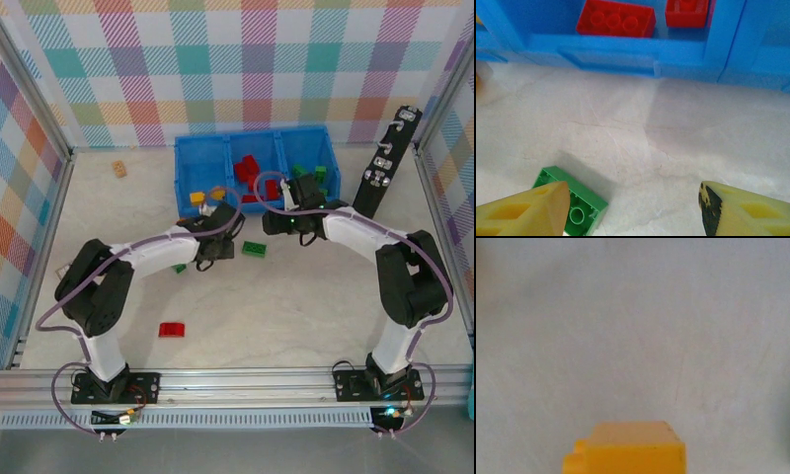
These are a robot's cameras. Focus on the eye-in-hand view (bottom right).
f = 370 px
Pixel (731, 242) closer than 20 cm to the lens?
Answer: yes
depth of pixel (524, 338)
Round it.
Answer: 0.14 m
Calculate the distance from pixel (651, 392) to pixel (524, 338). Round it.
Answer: 0.05 m
